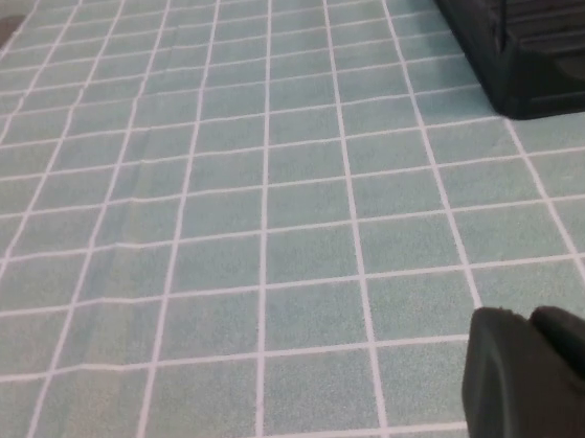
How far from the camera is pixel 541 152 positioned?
1.308ft

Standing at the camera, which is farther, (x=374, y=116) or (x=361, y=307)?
(x=374, y=116)

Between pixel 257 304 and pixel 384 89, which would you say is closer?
pixel 257 304

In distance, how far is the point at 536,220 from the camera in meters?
0.354

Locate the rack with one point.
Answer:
[542, 56]

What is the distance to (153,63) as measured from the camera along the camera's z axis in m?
0.627

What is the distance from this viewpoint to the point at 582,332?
0.102 meters

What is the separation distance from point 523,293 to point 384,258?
0.074 m

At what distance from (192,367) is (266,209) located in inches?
4.92

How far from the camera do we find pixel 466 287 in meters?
0.326

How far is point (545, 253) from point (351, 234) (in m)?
0.105

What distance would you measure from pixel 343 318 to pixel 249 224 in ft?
0.342

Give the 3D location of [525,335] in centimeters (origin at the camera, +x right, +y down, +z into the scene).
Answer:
(3.7, 1.8, 10.1)

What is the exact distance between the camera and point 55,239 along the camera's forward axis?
425 millimetres

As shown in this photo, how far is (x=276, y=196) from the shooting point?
420mm

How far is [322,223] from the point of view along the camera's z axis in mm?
388

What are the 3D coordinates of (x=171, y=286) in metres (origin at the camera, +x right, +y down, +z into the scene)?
(-0.071, 0.040, 0.374)
